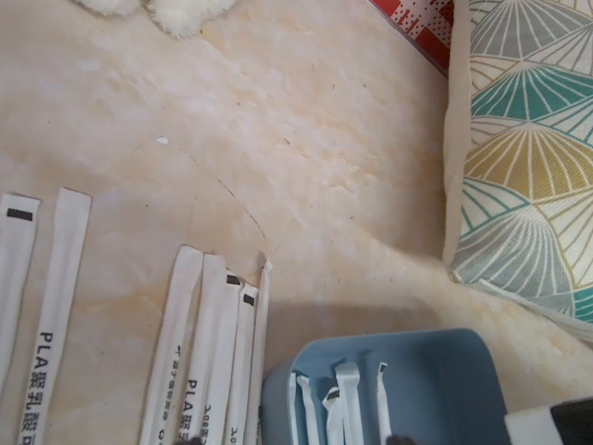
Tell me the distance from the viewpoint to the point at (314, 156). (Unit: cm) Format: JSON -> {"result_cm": 31.5}
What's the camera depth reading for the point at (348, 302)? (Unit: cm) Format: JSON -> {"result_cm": 27.9}
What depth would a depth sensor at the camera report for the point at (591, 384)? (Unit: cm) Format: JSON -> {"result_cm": 44.7}
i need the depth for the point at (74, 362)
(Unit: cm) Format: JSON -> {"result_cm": 17.1}
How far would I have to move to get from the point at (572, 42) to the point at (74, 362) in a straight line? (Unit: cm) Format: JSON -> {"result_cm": 42.9}
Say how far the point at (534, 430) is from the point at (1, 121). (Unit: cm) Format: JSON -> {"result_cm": 28.4}
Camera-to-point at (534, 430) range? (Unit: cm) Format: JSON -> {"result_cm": 16.5}
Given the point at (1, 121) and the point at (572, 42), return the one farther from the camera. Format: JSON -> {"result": "point at (572, 42)"}
